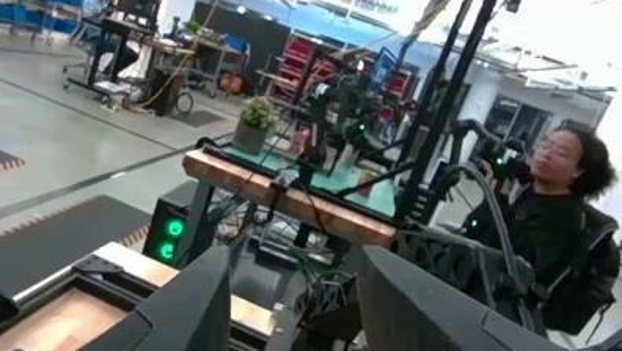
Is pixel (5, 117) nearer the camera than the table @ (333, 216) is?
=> no
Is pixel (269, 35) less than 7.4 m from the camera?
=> yes
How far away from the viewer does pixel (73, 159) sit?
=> 382.7 cm
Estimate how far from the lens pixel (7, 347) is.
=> 57.3 cm
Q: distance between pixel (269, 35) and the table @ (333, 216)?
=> 446.4 cm
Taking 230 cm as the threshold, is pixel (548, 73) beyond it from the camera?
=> yes
